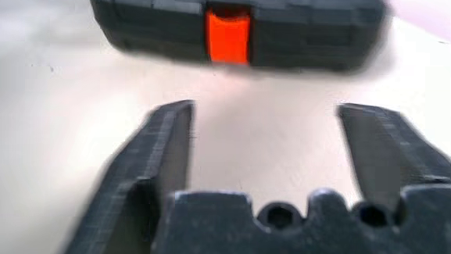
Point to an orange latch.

(x=228, y=35)

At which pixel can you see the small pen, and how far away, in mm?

I don't see the small pen anywhere in the frame.

